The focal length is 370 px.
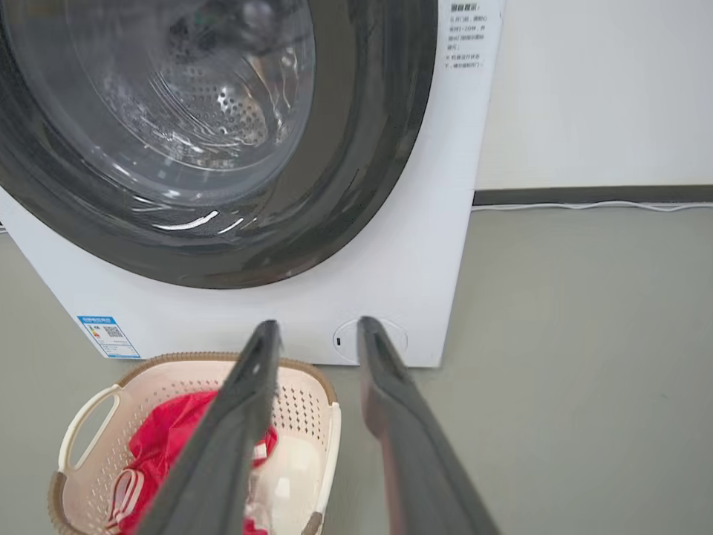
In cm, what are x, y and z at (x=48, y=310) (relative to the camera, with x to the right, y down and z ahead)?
(-76.5, 10.5, 82.1)

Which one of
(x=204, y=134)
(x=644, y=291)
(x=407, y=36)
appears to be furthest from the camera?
(x=644, y=291)

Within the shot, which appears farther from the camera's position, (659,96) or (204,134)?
(659,96)

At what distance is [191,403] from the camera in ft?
1.557

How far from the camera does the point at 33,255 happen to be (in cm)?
50.3

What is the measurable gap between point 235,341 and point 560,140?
83.9 centimetres

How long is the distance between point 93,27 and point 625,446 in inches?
32.75

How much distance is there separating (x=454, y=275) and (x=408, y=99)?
0.223 meters

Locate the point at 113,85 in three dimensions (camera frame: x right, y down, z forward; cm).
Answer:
(-28.5, -21.6, 41.4)

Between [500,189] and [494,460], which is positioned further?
[500,189]

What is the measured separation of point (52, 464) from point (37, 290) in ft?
2.012

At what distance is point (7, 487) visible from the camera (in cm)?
46.6

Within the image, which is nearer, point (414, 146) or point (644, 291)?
point (414, 146)

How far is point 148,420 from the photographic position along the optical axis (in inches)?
18.23

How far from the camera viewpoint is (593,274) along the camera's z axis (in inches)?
32.34

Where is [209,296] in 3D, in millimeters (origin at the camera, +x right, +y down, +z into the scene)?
(-219, 43, 526)

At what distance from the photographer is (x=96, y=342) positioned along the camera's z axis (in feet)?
2.022

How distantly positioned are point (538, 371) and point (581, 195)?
0.551 metres

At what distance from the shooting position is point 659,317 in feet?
2.328

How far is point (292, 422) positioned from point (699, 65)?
103.1 centimetres

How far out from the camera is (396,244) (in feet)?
1.508

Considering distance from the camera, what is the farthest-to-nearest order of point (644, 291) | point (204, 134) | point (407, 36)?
point (644, 291)
point (204, 134)
point (407, 36)

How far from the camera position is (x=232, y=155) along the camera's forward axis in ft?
1.439
